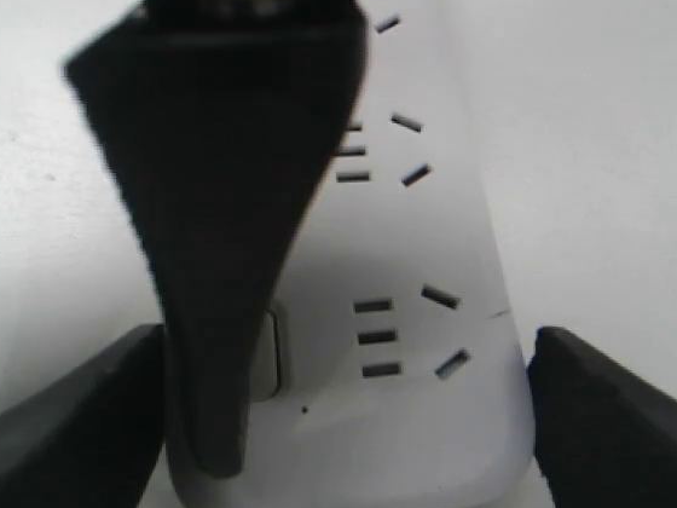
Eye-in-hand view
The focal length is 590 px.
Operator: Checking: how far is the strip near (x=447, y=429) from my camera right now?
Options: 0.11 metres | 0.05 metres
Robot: 0.11 metres
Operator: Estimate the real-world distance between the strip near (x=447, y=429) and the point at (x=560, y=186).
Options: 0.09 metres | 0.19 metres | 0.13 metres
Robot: 0.09 metres
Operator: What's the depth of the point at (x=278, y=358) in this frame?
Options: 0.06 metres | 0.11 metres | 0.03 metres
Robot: 0.11 metres
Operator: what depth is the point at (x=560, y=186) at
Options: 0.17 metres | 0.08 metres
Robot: 0.17 metres
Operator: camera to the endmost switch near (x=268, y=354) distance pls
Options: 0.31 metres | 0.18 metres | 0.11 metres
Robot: 0.11 metres
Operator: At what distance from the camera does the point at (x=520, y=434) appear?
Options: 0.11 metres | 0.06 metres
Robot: 0.11 metres
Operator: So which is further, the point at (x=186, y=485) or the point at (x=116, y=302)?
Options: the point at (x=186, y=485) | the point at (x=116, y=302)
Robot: the point at (x=116, y=302)
